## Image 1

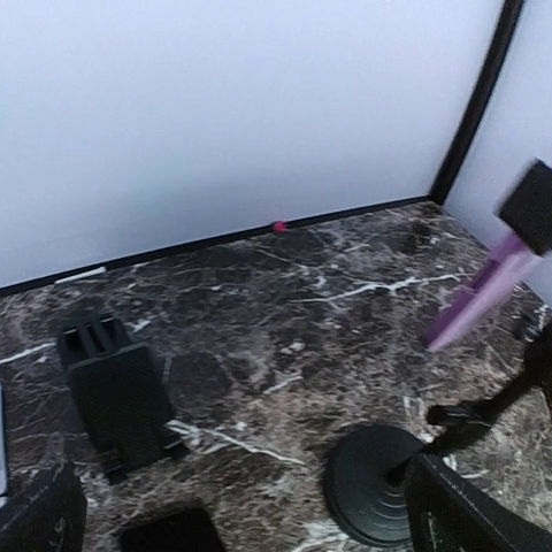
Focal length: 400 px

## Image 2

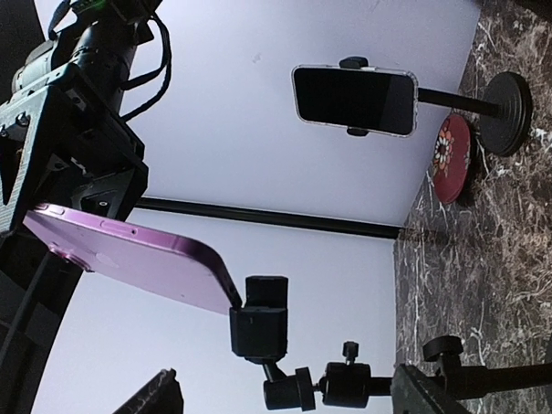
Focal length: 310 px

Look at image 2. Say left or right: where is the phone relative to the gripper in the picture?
right

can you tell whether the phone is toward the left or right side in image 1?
left

